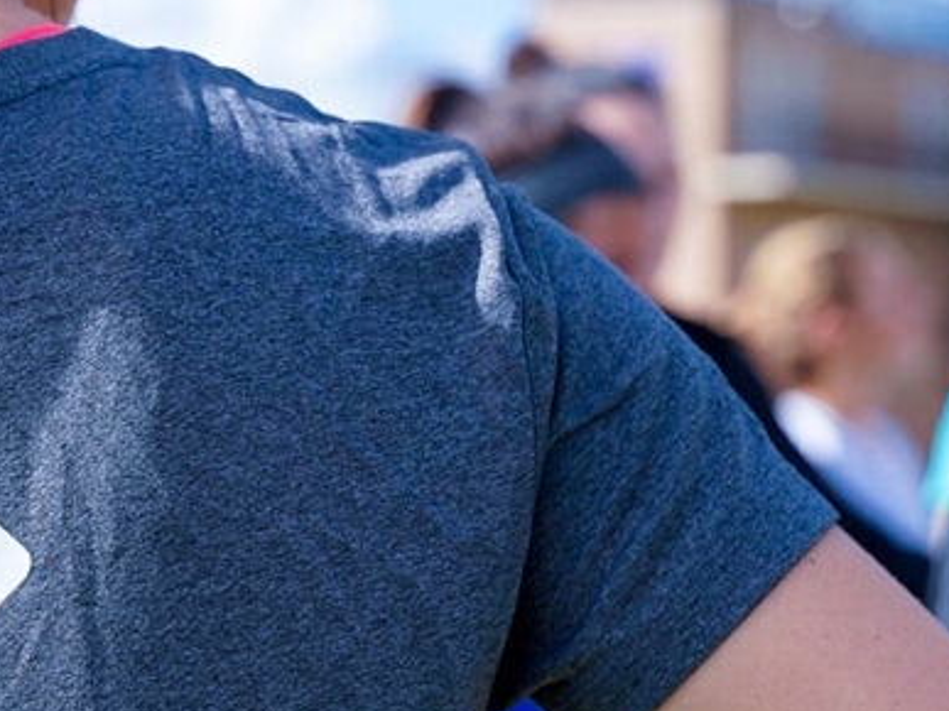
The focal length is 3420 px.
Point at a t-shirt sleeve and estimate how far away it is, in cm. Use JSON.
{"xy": [636, 498], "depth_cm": 102.7}
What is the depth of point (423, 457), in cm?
101.8
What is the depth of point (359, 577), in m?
1.015
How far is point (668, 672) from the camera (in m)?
1.022
